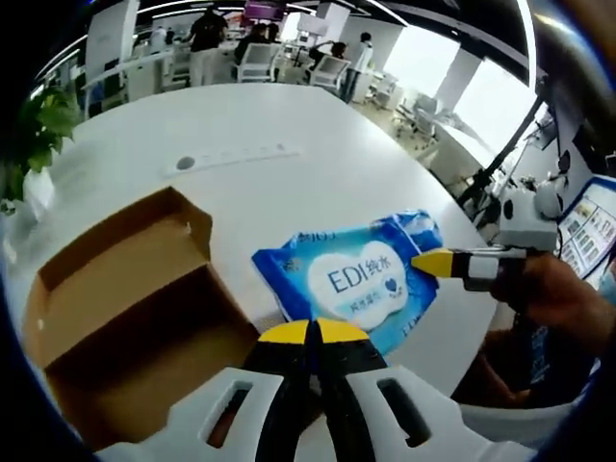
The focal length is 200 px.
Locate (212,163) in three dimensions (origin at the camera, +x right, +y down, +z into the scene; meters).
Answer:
(-0.198, -0.129, 0.342)

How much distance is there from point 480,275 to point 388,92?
179.32 inches

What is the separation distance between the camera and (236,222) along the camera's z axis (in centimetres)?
28.4

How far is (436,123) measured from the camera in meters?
1.694

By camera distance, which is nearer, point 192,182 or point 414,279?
point 414,279

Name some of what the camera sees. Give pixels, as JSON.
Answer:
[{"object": "open cardboard shoe box", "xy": [115, 289]}]

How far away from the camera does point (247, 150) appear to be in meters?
0.391

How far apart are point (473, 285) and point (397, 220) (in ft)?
0.520

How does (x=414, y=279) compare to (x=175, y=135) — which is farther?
(x=175, y=135)

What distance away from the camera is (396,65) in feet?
11.258

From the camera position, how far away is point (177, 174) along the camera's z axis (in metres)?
0.303

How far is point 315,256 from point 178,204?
19.4cm

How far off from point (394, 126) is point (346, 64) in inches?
59.92

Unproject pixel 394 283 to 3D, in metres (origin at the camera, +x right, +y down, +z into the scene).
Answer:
(0.071, 0.048, 0.170)

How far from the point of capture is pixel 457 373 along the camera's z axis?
0.220 m

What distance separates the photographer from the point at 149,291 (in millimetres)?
122

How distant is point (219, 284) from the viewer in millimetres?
146

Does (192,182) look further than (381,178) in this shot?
No
